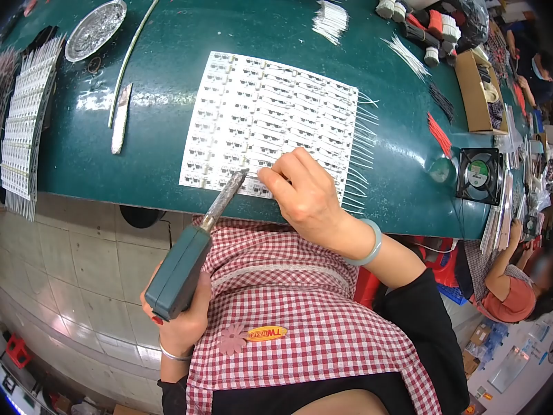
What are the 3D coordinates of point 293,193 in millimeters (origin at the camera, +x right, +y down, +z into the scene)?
(17, -15, 221)

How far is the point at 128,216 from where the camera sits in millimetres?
689

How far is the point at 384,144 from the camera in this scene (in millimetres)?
313

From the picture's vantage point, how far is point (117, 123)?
22.0 centimetres

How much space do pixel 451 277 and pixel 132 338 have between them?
2.033m

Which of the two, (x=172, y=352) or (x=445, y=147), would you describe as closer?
(x=172, y=352)

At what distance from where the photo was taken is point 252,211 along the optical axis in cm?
28.8

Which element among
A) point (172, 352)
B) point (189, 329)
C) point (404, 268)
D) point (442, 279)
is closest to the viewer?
point (189, 329)

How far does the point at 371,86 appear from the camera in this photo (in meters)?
0.294

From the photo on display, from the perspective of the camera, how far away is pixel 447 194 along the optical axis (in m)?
0.370

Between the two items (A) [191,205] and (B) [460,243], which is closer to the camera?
(A) [191,205]

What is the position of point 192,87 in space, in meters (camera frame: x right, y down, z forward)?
(-0.113, -0.164, 0.240)

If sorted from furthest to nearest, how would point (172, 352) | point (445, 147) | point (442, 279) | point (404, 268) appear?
point (442, 279), point (445, 147), point (404, 268), point (172, 352)

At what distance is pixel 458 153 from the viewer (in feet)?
1.191

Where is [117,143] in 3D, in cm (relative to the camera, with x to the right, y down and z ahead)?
(-21.5, -8.8, 22.2)

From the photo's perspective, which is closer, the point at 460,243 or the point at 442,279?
the point at 460,243

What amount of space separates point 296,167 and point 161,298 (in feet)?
0.583

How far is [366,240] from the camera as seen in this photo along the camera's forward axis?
10.63 inches

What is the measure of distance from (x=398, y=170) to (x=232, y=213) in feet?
0.937

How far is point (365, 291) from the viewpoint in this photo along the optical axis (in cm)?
64.1

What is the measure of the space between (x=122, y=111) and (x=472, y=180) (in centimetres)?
67.1

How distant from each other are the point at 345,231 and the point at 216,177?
17.9 cm

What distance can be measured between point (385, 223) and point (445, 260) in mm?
1545
